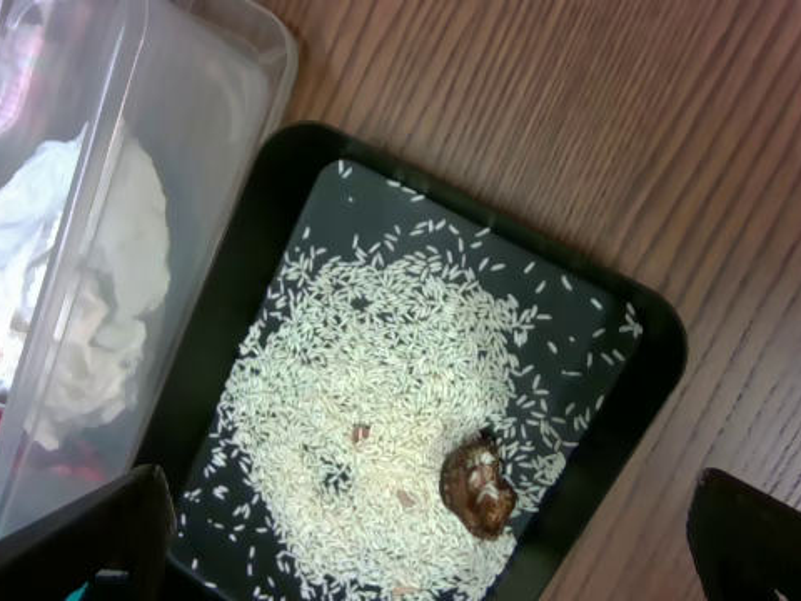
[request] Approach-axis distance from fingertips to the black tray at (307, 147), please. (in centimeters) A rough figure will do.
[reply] 17
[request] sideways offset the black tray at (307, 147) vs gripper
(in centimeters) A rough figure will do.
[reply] left 5
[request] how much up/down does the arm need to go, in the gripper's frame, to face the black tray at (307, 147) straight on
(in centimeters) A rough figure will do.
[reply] up 3
